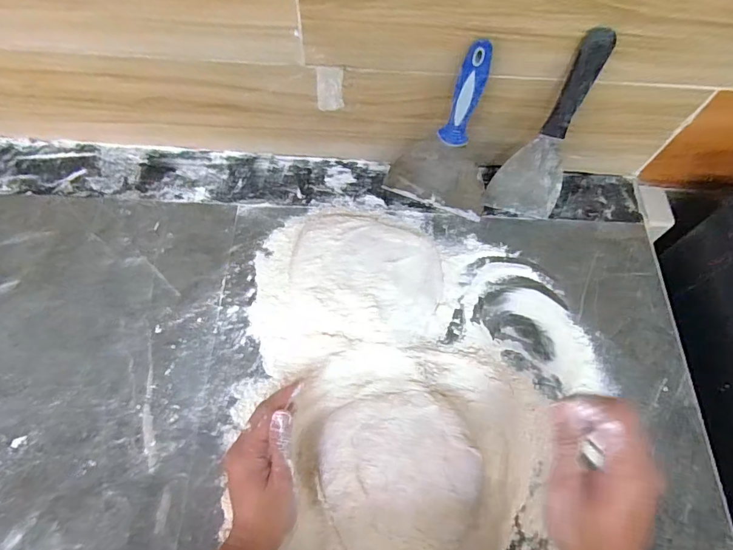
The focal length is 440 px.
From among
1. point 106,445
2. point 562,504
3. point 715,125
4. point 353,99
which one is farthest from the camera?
point 715,125

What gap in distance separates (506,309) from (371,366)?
0.20 m

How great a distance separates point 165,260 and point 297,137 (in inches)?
10.13

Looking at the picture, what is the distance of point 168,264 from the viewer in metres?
0.59

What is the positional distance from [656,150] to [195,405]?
70.8cm

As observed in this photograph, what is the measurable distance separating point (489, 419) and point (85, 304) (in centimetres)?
50.8

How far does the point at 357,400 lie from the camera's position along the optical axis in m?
0.50

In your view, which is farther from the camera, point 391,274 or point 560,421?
point 391,274

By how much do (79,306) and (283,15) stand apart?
1.370 ft

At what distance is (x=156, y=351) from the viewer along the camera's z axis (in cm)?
54.0

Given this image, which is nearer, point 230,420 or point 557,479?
point 557,479

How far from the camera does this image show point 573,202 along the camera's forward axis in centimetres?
66.9

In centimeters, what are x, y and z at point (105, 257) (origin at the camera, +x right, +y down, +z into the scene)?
(-34.3, -2.4, 58.2)

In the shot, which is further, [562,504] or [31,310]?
[31,310]

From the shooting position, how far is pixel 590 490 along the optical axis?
0.32 metres

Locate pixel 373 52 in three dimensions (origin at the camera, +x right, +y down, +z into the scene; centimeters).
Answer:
(0.8, -25.8, 51.4)

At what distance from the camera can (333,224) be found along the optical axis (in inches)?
23.23

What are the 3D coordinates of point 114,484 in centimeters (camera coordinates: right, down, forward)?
(-27.2, 22.6, 47.8)

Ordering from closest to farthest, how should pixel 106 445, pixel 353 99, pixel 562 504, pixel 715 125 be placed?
pixel 562 504 → pixel 106 445 → pixel 353 99 → pixel 715 125

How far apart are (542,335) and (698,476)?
0.23 metres

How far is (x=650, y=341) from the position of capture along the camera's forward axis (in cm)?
57.6

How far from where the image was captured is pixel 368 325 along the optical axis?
53.2 cm

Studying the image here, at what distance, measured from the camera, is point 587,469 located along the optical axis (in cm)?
32.9
